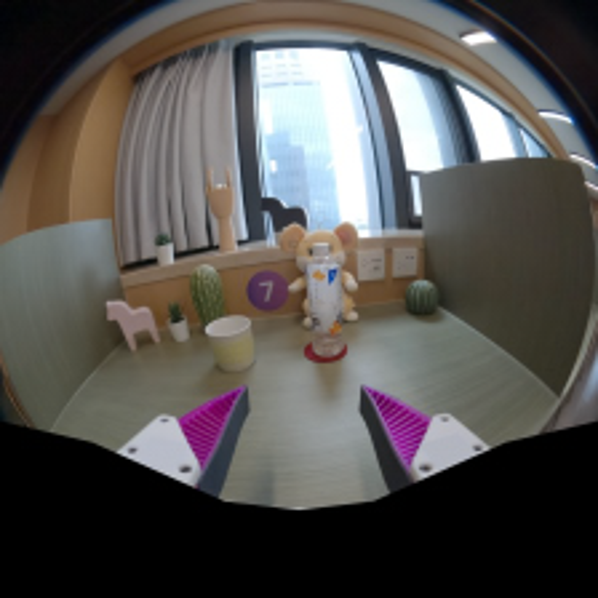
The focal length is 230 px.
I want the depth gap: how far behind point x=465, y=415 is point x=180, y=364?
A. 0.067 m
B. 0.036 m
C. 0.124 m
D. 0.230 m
D
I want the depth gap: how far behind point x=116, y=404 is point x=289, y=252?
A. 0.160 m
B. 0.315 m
B
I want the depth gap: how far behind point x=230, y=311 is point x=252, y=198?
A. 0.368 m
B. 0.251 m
A
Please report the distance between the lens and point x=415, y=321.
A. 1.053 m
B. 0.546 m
B
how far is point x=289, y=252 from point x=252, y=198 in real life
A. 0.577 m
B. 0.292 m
A
